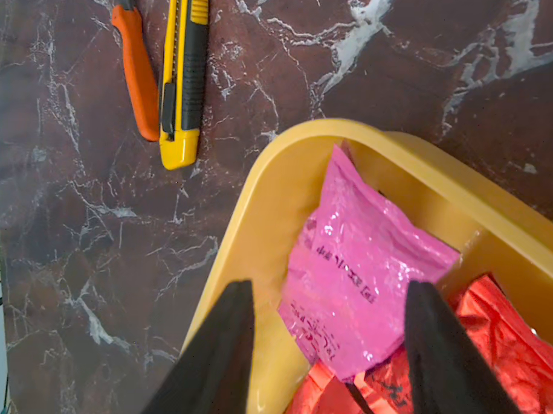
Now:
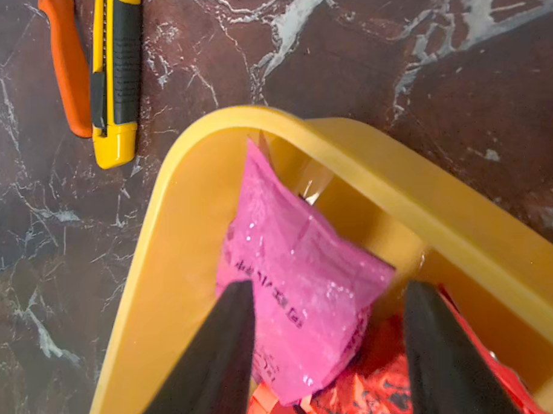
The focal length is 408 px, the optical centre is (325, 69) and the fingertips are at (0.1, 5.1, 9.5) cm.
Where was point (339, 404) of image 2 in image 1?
[394, 377]
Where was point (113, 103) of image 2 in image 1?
[182, 111]
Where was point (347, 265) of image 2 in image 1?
[415, 251]
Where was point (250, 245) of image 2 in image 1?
[331, 233]
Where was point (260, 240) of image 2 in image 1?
[340, 229]
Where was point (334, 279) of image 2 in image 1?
[405, 261]
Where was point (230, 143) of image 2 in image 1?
[313, 149]
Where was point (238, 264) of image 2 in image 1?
[318, 249]
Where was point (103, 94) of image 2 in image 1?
[172, 102]
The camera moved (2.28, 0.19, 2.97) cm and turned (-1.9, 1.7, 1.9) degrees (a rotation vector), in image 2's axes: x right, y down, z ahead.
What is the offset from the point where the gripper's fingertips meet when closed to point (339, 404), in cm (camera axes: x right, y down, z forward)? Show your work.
In image 1: (394, 377)
Lens distortion: small
Without the rotation = (394, 377) rotated by (1.9, -1.7, -1.9) degrees = (390, 353)
Parallax in x = 390 - 339 = 51 px
Pixels from centre = 390 - 325 = 65 px
Depth = (focal length · move right - pixels from centre · move ahead) / parallax = (408 · 2.28 - 65 · 2.97) / 51 = (930.24 - 193.05) / 51 = 737.19 / 51 = 14.5 cm
Right of the camera ≈ 0.5 cm
Down from the camera ≈ 11.1 cm
Offset = (right, down, depth) - fingertips = (0.5, 11.1, 14.5) - (0.1, 5.1, 9.5) = (0.4, 6.0, 5.0) cm
Would the fingertips close on that exact spot? no
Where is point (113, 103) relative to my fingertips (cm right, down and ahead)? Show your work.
In image 1: (182, 111)
Lens distortion: small
Without the rotation = (182, 111) rotated by (1.9, -1.7, -1.9) degrees = (170, 103)
Parallax in x = 170 - 113 = 57 px
Pixels from centre = 170 - 325 = -155 px
Depth = (focal length · move right - pixels from centre · move ahead) / parallax = (408 · 2.28 - (-155) · 2.97) / 57 = (930.24 - (-460.35)) / 57 = 1390.59 / 57 = 24.4 cm
Right of the camera = (x - centre x) · depth / focal length = (113 - 325) · 24.4 / 408 = -12.7 cm
Down from the camera = (y - centre y) · depth / focal length = (103 - 69) · 24.4 / 408 = 2.0 cm
Offset = (right, down, depth) - fingertips = (-12.7, 2.0, 24.4) - (0.1, 5.1, 9.5) = (-12.8, -3.1, 14.9) cm
Would the fingertips close on that exact spot? no
